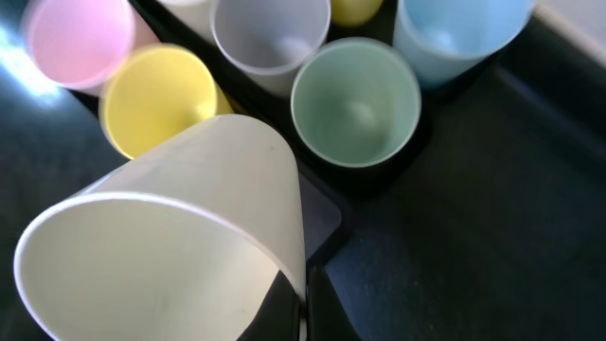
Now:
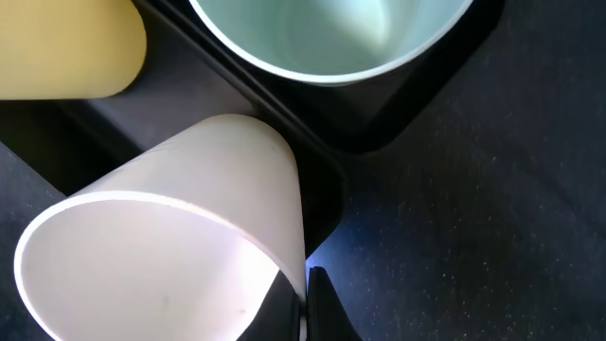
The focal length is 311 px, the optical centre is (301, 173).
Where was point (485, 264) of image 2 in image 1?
[438, 277]
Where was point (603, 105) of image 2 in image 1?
[495, 182]
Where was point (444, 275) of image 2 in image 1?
[413, 283]
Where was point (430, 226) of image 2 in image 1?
[403, 251]
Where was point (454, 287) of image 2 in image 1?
[420, 292]
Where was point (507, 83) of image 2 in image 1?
[442, 168]
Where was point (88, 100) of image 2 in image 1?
hidden
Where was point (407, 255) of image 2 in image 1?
[390, 269]
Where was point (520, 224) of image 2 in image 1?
[457, 251]
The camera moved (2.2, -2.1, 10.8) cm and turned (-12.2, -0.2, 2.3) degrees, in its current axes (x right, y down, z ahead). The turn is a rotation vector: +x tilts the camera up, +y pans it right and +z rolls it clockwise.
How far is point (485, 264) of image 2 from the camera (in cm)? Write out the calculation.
Same point in image 1: (438, 277)
Lens distortion: small
Corrected for the turn = (438, 277) rotated by (12.2, 0.2, -2.3) degrees = (436, 202)
Disparity in y = 202 - 264 = -62 px
Pixels from centre = 202 - 173 = 29 px
Depth = (focal length · move down - pixels from centre · move ahead) / disparity = (311 · (-2.1) - 29 · 10.8) / (-62) = (-653.1 - 313.2) / (-62) = -966.3 / (-62) = 15.6 cm
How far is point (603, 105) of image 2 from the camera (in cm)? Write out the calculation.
Same point in image 1: (495, 182)
Lens distortion: small
Corrected for the turn = (495, 182) rotated by (12.2, 0.2, -2.3) degrees = (499, 107)
Disparity in x = 499 - 603 = -104 px
Pixels from centre = 499 - 301 = 198 px
Depth = (focal length · move right - pixels from centre · move ahead) / disparity = (311 · 2.2 - 198 · 10.8) / (-104) = (684.2 - 2138.4) / (-104) = -1454.2 / (-104) = 14.0 cm
